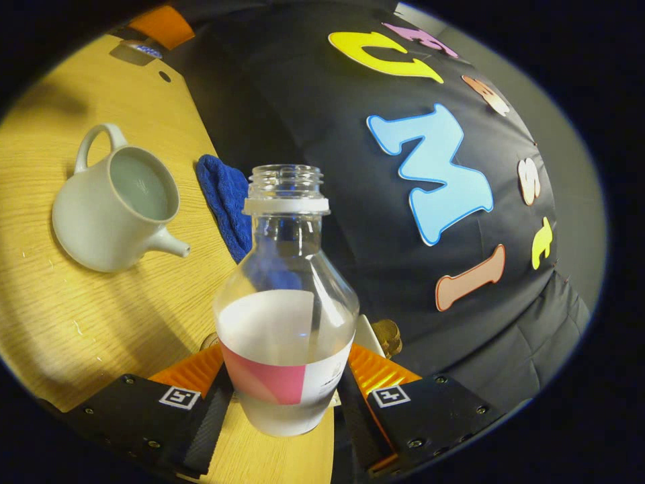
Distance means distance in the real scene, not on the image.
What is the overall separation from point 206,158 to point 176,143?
0.076 meters

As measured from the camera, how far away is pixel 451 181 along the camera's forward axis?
41.3 cm

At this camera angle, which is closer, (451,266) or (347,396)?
(347,396)

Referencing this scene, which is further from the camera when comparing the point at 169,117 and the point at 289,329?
the point at 169,117

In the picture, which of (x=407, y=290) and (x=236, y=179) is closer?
(x=236, y=179)

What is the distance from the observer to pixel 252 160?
38.9 centimetres

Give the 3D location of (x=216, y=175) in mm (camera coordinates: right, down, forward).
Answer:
(-197, -149, 353)

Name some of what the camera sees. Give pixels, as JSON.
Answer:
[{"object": "pale teapot", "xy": [114, 208]}, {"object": "pale lid", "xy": [138, 48]}, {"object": "uncapped clear water bottle", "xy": [286, 316]}]

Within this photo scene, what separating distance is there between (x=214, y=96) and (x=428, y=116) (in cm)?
51.2

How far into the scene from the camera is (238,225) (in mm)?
351

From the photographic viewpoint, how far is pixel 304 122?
0.371m

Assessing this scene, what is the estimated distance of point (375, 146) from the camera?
0.388 metres

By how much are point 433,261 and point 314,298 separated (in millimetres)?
470

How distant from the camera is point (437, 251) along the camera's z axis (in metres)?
0.453

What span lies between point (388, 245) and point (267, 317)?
406 mm

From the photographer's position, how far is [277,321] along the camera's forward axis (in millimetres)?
69

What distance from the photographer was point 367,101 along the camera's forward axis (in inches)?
14.29

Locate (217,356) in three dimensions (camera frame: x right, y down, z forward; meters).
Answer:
(-0.059, 0.078, 0.097)
